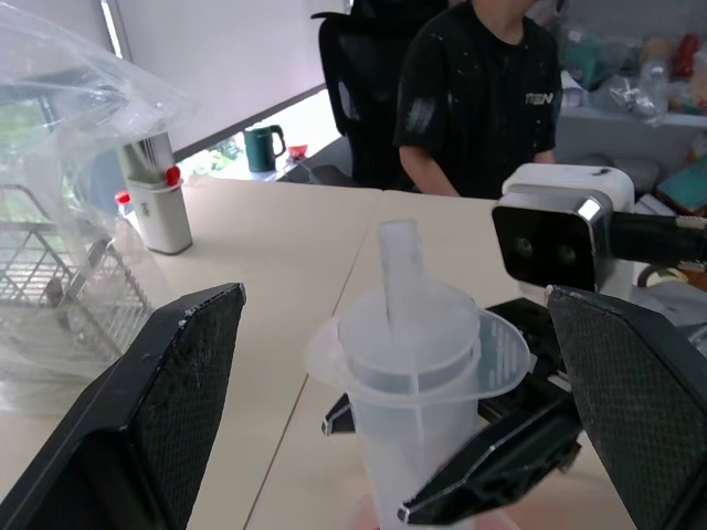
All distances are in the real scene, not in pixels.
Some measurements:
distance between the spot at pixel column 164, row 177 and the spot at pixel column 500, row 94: 715 mm.
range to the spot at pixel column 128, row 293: 360 mm.
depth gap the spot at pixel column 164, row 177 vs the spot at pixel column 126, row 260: 174 mm.
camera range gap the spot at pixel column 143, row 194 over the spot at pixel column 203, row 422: 455 mm.
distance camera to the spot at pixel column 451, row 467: 124 mm.
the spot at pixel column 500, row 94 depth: 917 mm.
